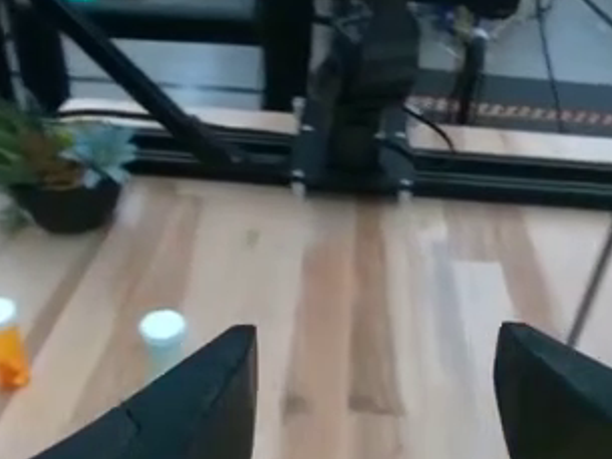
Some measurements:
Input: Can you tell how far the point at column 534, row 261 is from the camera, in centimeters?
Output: ~58.2 centimeters
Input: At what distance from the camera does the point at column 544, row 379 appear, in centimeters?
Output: ~8.4 centimeters
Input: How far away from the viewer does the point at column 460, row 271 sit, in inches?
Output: ~22.3 inches
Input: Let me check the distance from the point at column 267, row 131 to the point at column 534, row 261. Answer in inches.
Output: ~13.0 inches
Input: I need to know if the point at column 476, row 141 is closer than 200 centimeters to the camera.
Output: Yes
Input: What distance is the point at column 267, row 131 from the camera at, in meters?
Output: ~0.744 meters
